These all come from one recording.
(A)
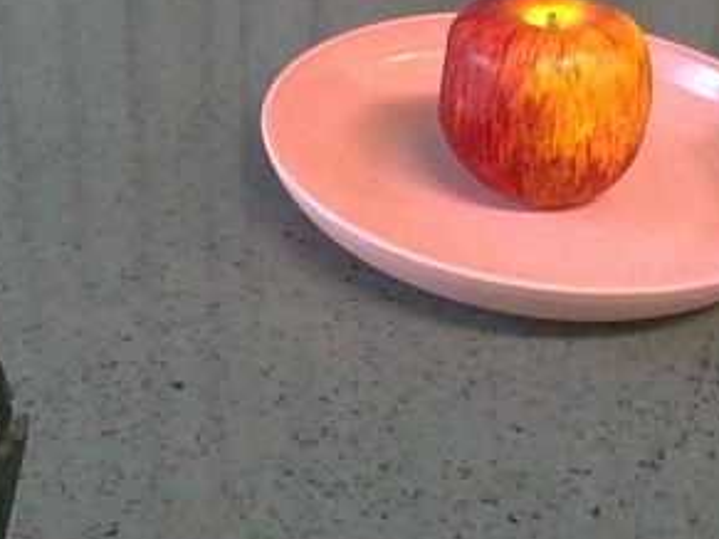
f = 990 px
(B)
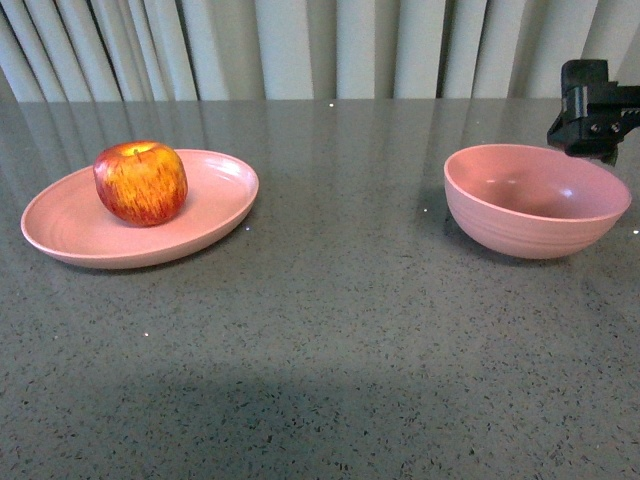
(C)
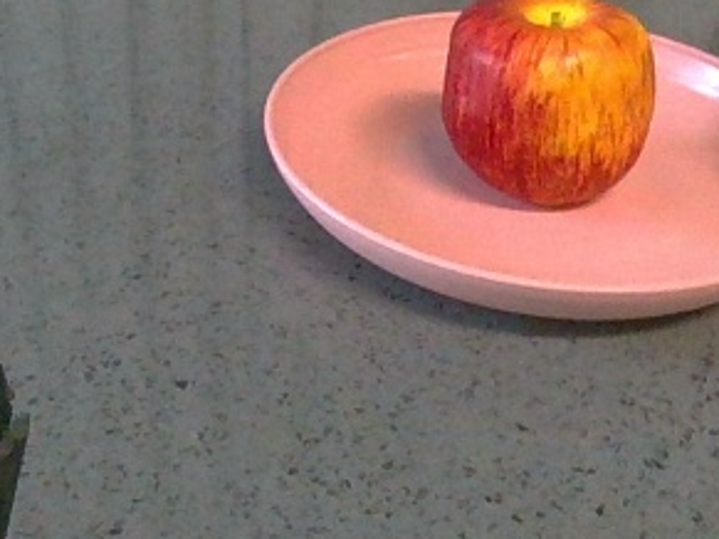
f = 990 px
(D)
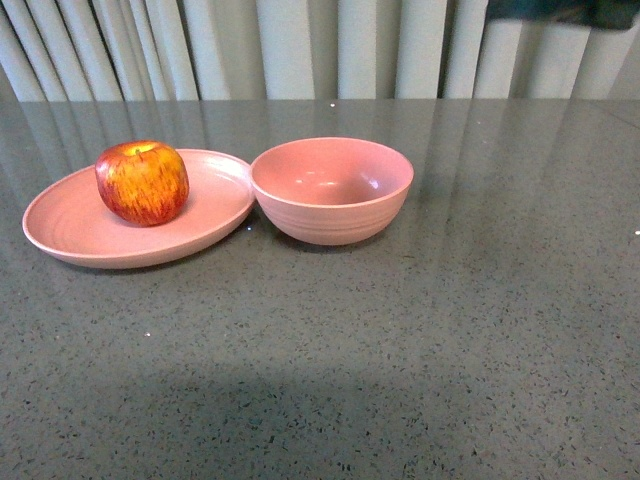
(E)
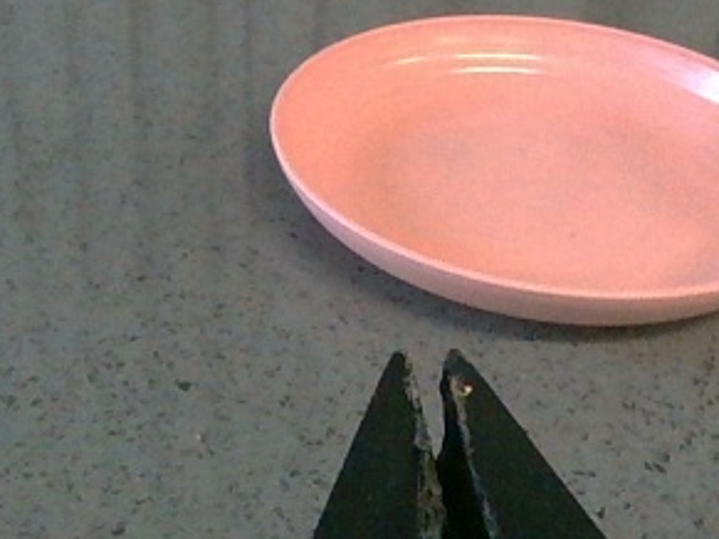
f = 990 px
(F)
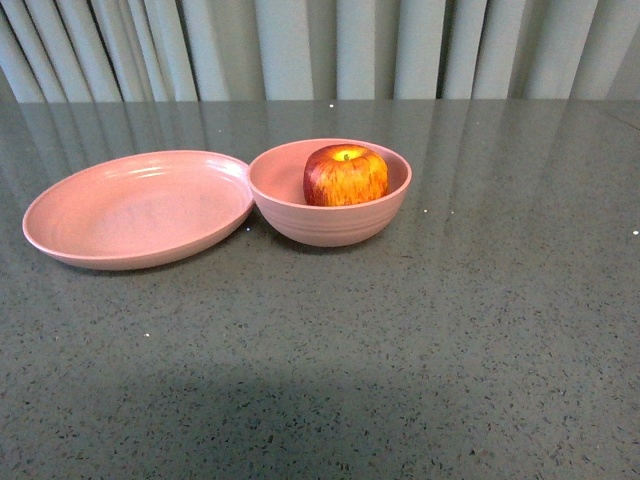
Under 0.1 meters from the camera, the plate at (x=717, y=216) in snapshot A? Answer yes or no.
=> no
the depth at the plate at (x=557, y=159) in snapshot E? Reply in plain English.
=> Around 0.367 meters.
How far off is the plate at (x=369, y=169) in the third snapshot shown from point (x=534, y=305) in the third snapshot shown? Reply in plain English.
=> Looks like 0.102 meters.
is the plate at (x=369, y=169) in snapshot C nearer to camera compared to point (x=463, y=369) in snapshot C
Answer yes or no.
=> no
